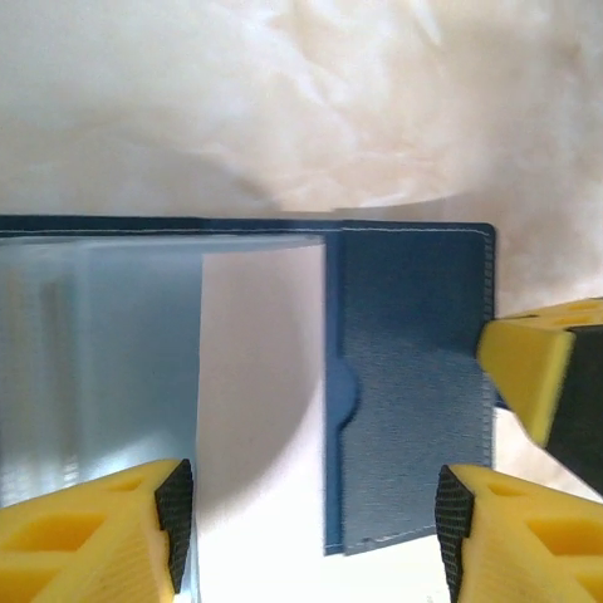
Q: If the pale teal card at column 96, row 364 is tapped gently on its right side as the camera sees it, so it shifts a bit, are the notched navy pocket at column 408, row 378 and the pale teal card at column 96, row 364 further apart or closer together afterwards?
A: further apart
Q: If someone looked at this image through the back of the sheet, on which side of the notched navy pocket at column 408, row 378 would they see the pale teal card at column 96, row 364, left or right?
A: right
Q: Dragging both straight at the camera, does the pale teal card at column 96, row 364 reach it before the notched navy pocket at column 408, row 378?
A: yes
